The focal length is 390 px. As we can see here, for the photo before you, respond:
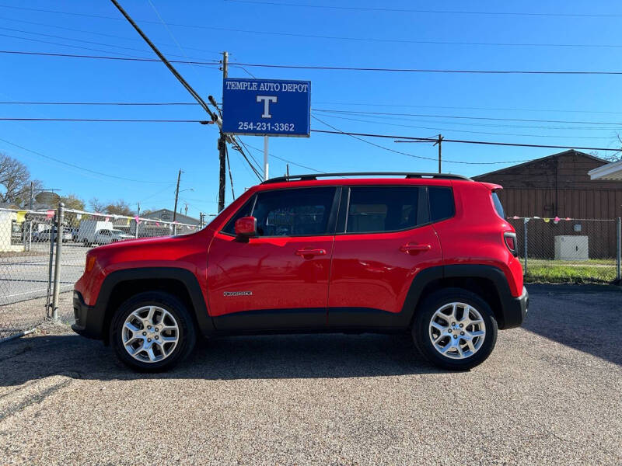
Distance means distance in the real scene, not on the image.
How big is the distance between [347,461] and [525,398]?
1712 millimetres

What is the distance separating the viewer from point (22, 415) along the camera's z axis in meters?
2.72

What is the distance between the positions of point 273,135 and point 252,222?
28.3 ft

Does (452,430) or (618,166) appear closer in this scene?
(452,430)

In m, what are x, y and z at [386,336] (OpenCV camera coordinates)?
(0.96, 1.33, 4.93)

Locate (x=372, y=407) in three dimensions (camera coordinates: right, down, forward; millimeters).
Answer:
(463, 1309, 2891)

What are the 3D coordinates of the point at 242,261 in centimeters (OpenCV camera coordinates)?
(-64, 27, 361)

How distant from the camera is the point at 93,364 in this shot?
382cm

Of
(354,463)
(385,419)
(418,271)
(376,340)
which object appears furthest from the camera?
(376,340)

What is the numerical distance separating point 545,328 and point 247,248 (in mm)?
4412

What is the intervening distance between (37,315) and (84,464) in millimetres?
4776

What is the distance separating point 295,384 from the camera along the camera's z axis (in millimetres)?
3320

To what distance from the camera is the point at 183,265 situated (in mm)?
3609

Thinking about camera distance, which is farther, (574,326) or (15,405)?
(574,326)

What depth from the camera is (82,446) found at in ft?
7.76

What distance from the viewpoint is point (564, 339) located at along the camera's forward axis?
4.85 m

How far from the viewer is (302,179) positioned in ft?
13.2

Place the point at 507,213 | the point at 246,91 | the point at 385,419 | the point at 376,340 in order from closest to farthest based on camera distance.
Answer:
the point at 385,419 → the point at 376,340 → the point at 246,91 → the point at 507,213

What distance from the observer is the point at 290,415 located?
9.05ft

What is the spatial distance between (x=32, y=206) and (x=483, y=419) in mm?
67441

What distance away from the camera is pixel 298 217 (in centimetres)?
384

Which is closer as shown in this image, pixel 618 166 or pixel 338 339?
pixel 338 339

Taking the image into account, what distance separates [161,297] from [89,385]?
0.91m
